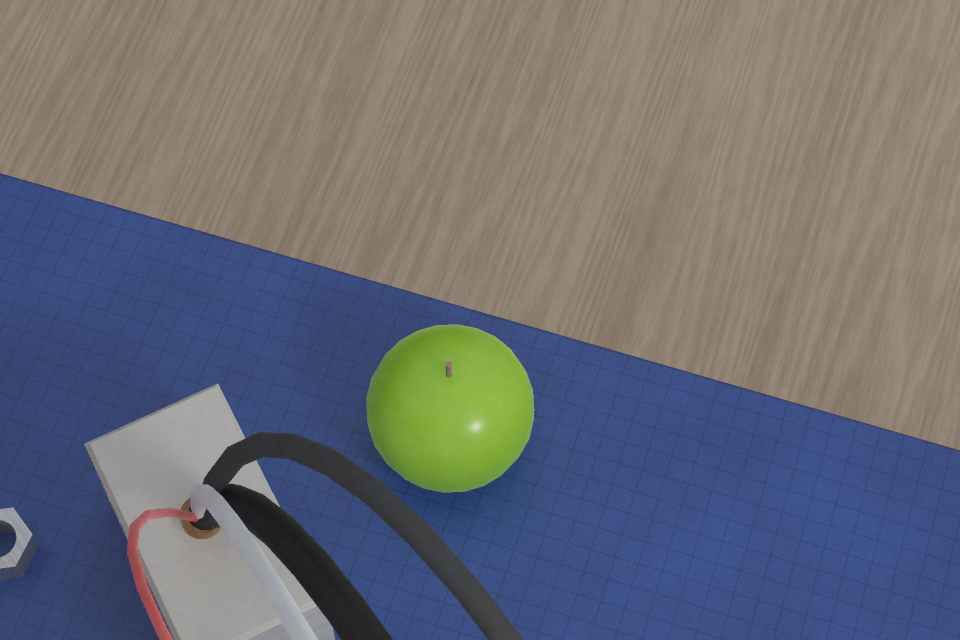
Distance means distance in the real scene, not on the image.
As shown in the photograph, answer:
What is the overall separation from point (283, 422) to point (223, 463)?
15.1cm

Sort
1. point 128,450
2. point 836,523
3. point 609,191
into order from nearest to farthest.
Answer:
point 128,450 → point 836,523 → point 609,191

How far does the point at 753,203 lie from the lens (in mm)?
1747

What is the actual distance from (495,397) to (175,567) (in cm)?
14.1

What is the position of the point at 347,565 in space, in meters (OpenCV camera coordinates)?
(-0.054, 0.100, 0.841)

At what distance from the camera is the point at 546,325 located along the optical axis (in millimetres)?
1696

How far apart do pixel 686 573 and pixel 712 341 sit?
2.821 feet

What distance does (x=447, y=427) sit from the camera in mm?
806

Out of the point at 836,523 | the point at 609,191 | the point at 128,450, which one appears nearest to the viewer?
the point at 128,450

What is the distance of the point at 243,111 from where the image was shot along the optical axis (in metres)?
1.790

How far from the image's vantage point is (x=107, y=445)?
0.794 m

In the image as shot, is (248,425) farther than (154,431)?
Yes

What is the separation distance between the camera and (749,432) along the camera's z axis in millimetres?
868

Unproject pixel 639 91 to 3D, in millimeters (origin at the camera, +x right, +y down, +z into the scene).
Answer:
(139, -199, 1798)

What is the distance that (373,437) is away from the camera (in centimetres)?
82.8

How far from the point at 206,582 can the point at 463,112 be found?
1.061 m

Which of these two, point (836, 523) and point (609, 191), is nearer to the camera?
point (836, 523)

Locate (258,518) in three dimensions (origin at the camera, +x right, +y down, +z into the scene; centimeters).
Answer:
(-7.7, 6.9, 71.5)

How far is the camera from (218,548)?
775 millimetres

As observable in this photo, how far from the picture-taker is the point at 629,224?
173.8 cm

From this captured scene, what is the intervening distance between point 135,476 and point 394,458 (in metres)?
0.103

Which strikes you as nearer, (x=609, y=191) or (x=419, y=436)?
(x=419, y=436)
